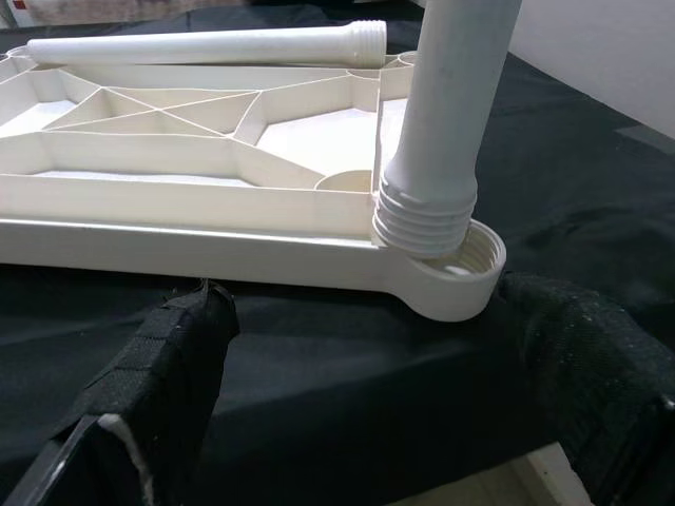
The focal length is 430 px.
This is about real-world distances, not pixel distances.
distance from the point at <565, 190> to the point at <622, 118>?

~6.7 in

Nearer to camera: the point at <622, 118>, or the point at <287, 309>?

The point at <287, 309>

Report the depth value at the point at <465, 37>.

~5.9 in

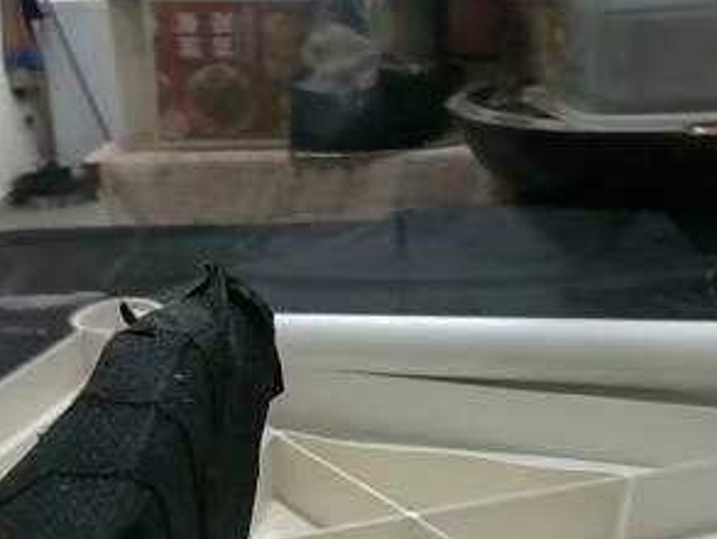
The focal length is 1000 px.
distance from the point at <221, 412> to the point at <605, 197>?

~31.8 in

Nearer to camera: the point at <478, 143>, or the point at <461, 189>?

The point at <478, 143>

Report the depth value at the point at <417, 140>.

~46.3 in

